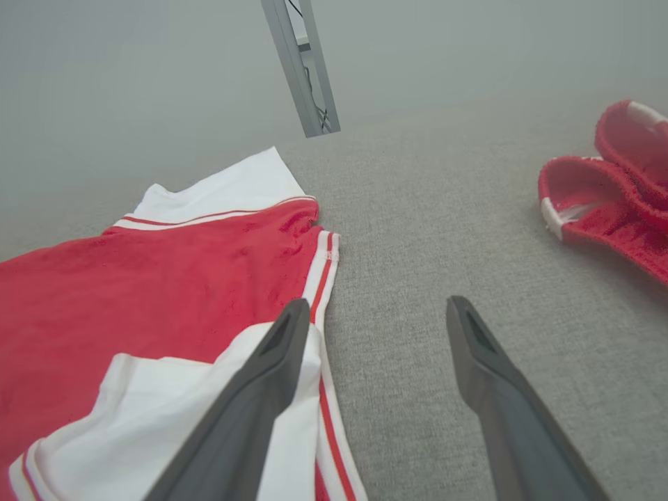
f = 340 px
the spot at pixel (251, 249) distance from lens	0.226 m
the spot at pixel (1, 332) distance from lens	0.237 m
the spot at pixel (28, 238) distance from lens	0.361 m
the spot at pixel (513, 197) distance from lens	0.227 m
